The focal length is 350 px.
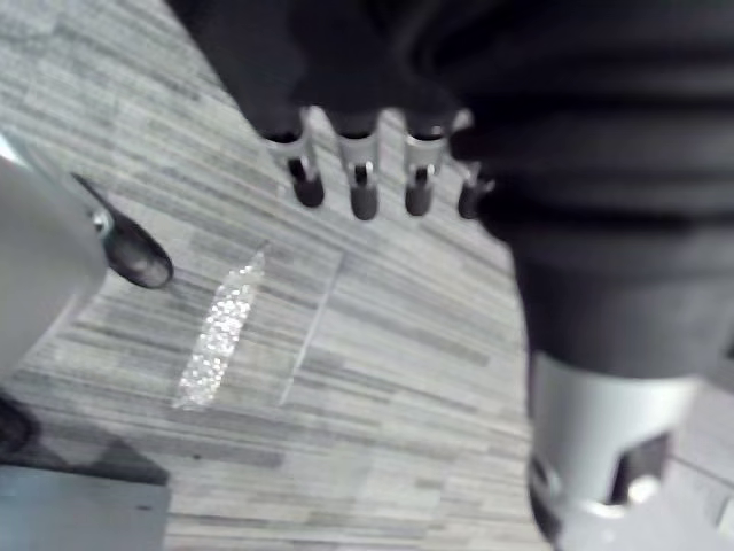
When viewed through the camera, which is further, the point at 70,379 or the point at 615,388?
the point at 70,379

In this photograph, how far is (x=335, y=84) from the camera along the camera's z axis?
0.08 m

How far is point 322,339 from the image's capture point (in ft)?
2.23

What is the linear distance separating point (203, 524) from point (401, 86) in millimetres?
775

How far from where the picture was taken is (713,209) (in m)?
0.05

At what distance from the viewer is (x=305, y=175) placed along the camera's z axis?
167 mm

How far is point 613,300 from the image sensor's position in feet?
0.19

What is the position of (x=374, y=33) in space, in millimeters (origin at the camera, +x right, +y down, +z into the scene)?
(0, -45, 62)

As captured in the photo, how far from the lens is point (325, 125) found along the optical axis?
64.0cm

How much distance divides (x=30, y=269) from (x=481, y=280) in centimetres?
81.0

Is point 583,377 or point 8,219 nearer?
point 583,377

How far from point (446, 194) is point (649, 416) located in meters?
0.77

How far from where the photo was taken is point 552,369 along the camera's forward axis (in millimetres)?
72

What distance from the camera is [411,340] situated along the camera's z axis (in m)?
0.78

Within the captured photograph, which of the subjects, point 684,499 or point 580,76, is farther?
point 684,499

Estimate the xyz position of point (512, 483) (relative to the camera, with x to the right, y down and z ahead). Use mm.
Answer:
(393, 581, 1006)

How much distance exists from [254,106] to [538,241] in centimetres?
8.3
